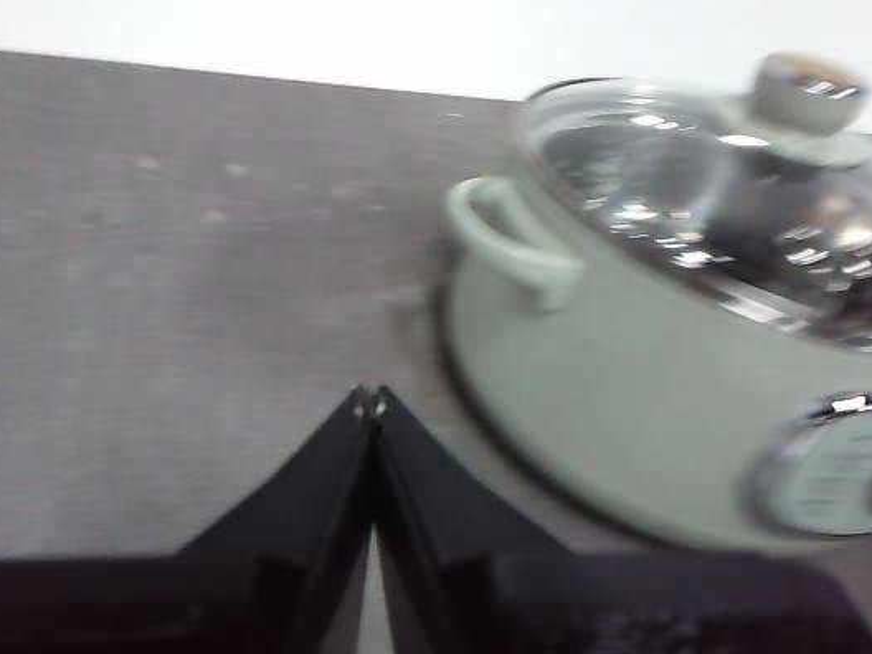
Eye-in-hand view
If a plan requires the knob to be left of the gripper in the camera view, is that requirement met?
no
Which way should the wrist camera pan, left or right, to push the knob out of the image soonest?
left
